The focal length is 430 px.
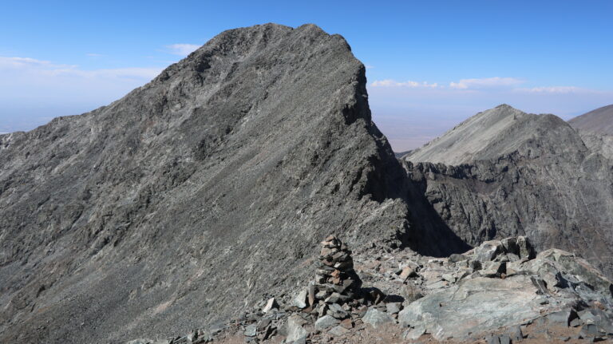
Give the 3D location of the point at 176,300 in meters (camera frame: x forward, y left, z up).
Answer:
(28.19, 8.46, -8.38)

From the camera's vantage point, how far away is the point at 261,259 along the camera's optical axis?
2645 cm

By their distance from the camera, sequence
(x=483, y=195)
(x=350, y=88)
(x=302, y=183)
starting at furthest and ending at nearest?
1. (x=483, y=195)
2. (x=350, y=88)
3. (x=302, y=183)

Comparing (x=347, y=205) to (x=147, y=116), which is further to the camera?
(x=147, y=116)

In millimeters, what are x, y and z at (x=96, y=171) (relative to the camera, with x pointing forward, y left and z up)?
(54531, 26535, 101)

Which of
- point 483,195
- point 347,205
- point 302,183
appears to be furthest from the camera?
point 483,195

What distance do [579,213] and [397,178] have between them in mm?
43990

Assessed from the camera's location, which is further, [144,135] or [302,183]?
[144,135]

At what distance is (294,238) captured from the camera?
1044 inches

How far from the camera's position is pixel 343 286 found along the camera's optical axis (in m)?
14.1

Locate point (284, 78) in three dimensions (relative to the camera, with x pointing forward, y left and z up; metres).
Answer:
(52.41, 2.66, 11.32)

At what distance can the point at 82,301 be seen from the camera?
1315 inches

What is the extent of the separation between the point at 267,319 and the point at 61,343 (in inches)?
893

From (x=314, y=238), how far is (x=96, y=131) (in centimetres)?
4783

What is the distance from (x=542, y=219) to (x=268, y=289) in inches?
2169

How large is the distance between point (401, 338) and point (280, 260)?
14039 millimetres

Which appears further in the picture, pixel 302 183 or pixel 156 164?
pixel 156 164

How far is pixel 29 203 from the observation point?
178 ft

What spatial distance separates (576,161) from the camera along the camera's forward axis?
2808 inches

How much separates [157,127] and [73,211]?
13.8 meters

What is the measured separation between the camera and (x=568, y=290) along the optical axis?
11.8 meters

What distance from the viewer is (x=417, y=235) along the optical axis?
81.5 feet

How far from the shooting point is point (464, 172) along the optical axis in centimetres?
6406
